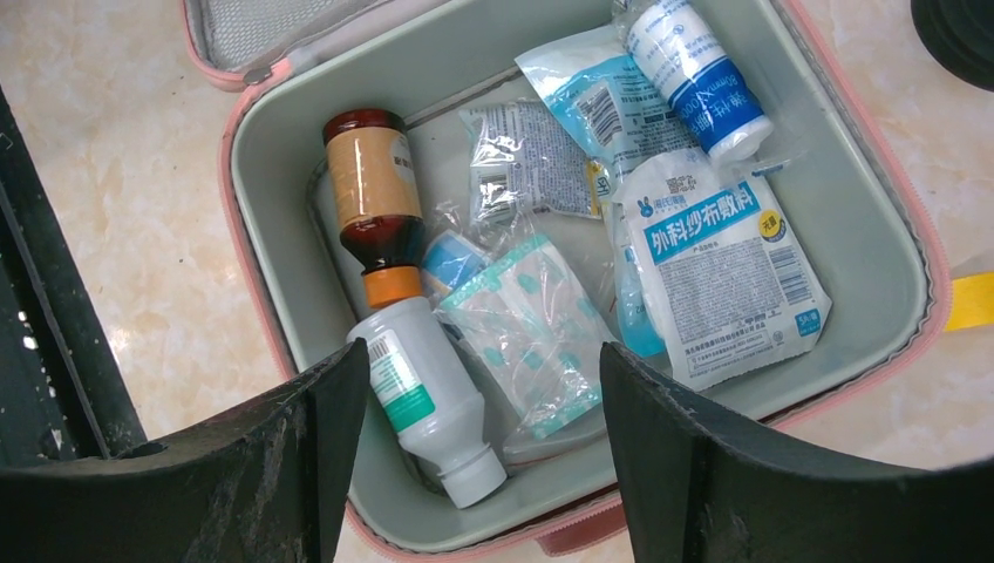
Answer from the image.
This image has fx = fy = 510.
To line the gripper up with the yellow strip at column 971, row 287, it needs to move 24.2 cm to the right.
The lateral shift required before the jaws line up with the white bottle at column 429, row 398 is 2.7 cm to the left.
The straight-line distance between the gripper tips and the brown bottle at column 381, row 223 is 12.7 cm.
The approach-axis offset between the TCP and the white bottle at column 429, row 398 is 3.1 cm.
